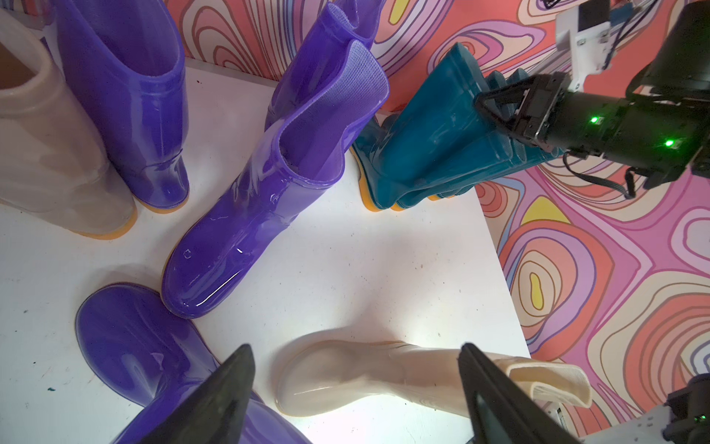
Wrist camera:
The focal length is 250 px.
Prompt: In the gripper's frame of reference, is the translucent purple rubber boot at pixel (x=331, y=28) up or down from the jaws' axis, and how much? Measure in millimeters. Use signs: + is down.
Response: -131

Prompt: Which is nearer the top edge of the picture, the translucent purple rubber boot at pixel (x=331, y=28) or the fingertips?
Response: the translucent purple rubber boot at pixel (x=331, y=28)

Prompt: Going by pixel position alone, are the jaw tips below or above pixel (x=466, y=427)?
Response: above

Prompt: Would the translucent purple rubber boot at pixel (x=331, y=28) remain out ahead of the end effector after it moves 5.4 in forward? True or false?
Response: true

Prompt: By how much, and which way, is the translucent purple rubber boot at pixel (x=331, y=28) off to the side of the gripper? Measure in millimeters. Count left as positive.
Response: 23

